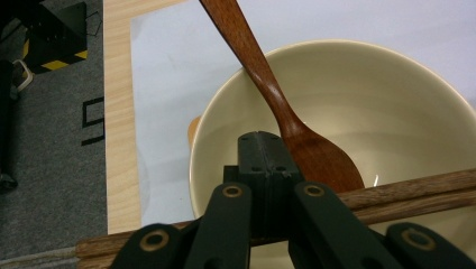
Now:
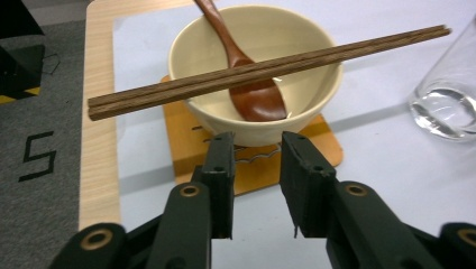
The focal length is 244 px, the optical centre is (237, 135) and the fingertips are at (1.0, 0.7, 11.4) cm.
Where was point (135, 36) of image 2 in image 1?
[157, 49]
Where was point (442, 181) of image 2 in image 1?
out of view
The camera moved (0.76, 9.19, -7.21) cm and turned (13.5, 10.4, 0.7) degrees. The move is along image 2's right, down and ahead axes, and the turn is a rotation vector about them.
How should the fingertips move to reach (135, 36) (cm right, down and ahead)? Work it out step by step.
Match in image 1: (157, 49)
Lens distortion: small
Without the rotation = (157, 49) rotated by (-13.5, -10.4, -0.7) degrees = (109, 107)
Disparity in y = 107 - 36 = 71 px
Pixels from centre = 107 - 135 = -28 px
Depth = (focal length × move down - pixels from centre × move ahead) / disparity = (244 × 9.19 - (-28) × (-7.21)) / 71 = (2242.36 - 201.88) / 71 = 2040.48 / 71 = 28.7 cm
Right of the camera = (x - centre x) × depth / focal length = (135 - 237) × 28.7 / 244 = -12.0 cm
Down from the camera = (y - centre y) × depth / focal length = (36 - 135) × 28.7 / 244 = -11.6 cm
Offset = (right, down, depth) - fingertips = (-12.0, -11.6, 28.7) - (1.0, 0.7, 11.4) = (-13.0, -12.3, 17.3) cm
Between the fingers? no
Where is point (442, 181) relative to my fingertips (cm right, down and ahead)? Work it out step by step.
Match in image 1: out of view, so can't triangulate
Depth by eye ≈ 19.4 cm
Right of the camera ≈ 16.5 cm
Down from the camera ≈ 3.7 cm
Offset = (right, down, depth) - fingertips = (16.5, 3.7, 19.4) - (1.0, 0.7, 11.4) = (15.5, 3.0, 8.0) cm
Between the fingers? no
